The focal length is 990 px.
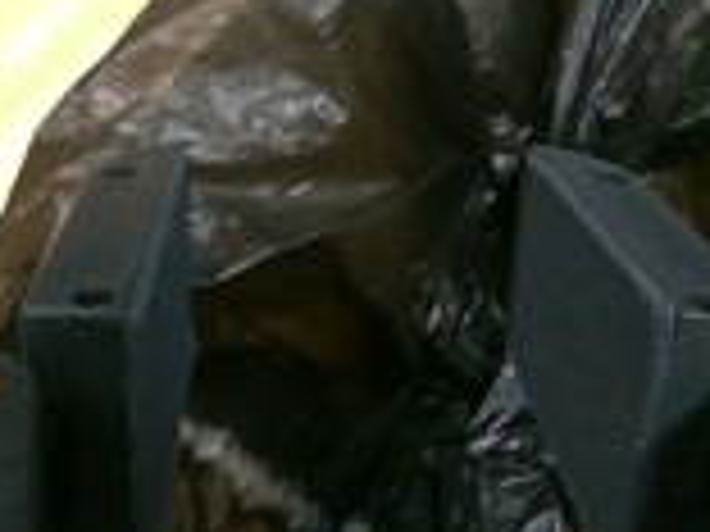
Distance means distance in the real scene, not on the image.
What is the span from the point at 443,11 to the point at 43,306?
10.1 cm

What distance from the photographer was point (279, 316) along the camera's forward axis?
5.74 inches

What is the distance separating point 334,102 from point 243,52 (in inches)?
0.61

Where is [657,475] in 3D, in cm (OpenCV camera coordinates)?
(2.4, 1.6, 8.2)

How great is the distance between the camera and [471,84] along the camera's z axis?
16.8 cm

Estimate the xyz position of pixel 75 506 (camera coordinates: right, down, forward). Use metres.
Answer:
(-0.023, 0.019, 0.080)

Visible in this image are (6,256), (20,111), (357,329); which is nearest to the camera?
(6,256)

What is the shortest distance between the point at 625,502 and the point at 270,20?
0.294ft

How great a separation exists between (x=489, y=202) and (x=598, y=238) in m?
0.09

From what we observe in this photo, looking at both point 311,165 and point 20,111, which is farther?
point 20,111

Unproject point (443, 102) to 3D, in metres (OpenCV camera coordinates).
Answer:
(0.014, -0.027, 0.163)

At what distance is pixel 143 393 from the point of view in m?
0.08

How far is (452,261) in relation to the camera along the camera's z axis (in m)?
0.17

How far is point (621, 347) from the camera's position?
0.08 m

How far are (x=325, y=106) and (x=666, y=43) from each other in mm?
65

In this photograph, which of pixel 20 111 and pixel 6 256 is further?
pixel 20 111

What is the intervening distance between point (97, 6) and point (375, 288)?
225mm

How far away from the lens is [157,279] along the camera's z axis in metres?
0.09

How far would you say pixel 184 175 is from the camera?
0.11 metres

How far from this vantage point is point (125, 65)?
146mm

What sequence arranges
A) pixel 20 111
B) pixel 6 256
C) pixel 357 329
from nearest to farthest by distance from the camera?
pixel 6 256
pixel 357 329
pixel 20 111

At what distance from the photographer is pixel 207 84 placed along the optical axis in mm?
145
